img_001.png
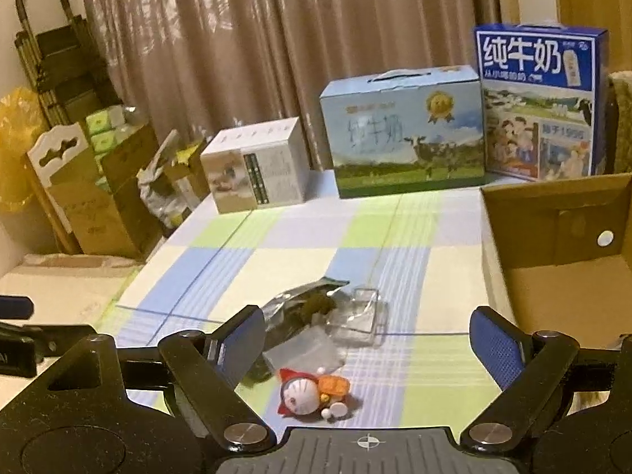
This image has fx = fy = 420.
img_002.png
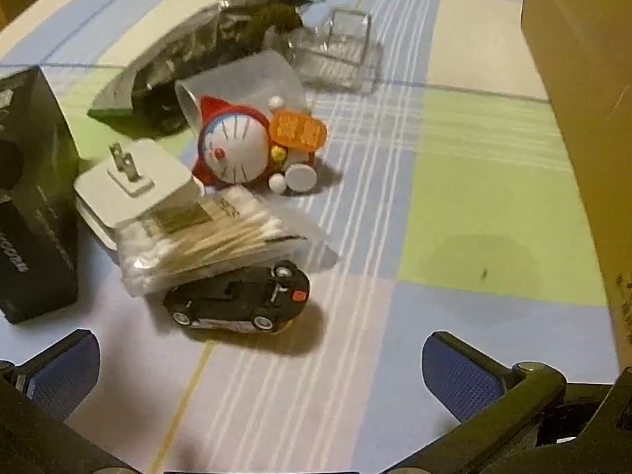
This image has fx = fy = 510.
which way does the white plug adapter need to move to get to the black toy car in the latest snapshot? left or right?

Right.

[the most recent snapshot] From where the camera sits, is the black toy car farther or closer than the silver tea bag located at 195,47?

Closer.

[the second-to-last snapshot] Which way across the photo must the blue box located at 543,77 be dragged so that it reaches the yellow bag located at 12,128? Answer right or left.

Left.

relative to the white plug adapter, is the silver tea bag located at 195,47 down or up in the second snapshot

Up.

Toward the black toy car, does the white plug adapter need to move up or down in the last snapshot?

Down.

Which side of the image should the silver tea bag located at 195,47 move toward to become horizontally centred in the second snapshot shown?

Right.

